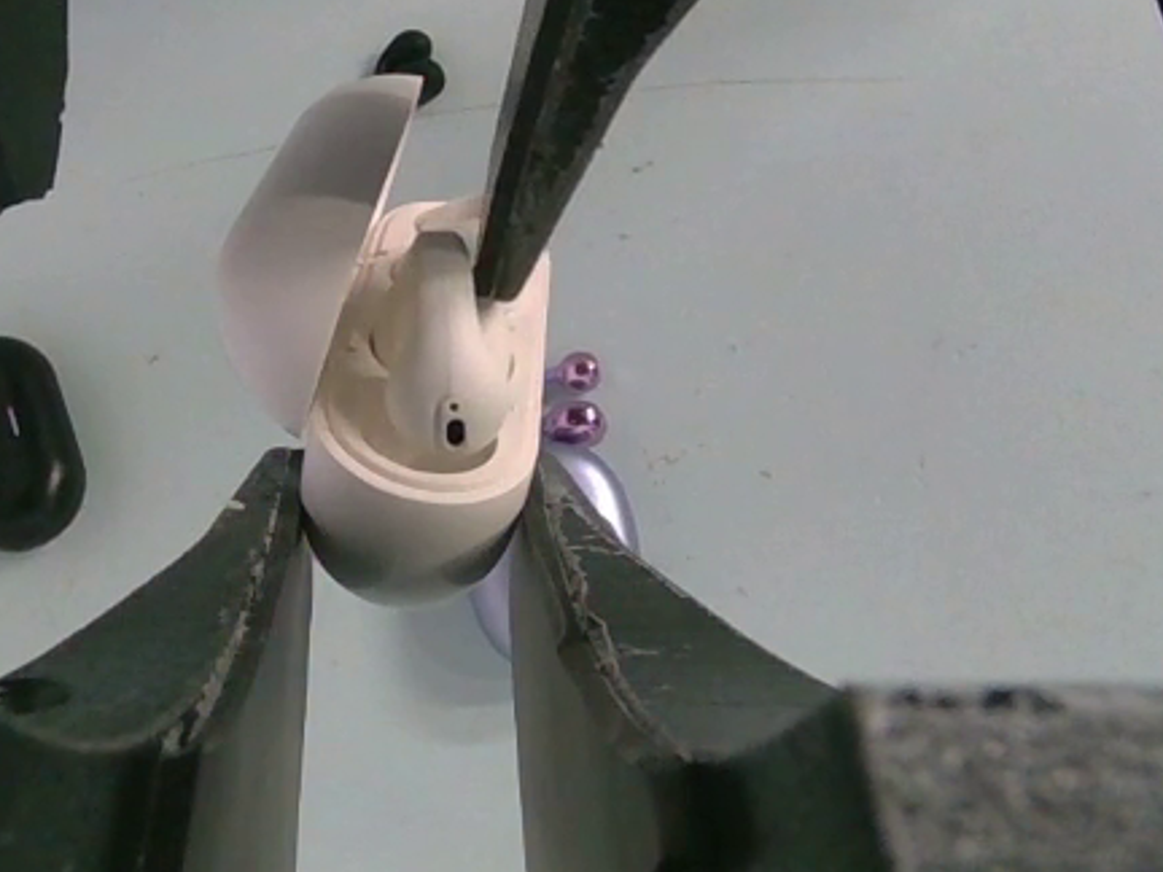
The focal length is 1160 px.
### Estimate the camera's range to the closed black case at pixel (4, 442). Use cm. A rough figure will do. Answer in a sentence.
The depth of the closed black case at pixel (4, 442) is 34 cm.

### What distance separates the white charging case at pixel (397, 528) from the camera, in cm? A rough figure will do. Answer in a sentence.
The white charging case at pixel (397, 528) has a depth from the camera of 12 cm.

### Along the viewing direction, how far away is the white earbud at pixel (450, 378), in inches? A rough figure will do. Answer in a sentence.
The range from the camera to the white earbud at pixel (450, 378) is 5 in.

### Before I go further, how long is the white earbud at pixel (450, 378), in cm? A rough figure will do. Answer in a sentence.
From one end to the other, the white earbud at pixel (450, 378) is roughly 2 cm.

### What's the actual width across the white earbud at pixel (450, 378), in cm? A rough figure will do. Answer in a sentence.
Edge to edge, the white earbud at pixel (450, 378) spans 1 cm.

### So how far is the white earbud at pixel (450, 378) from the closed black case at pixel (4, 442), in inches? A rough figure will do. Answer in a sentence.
A string stretched from the white earbud at pixel (450, 378) to the closed black case at pixel (4, 442) would measure 10 in.

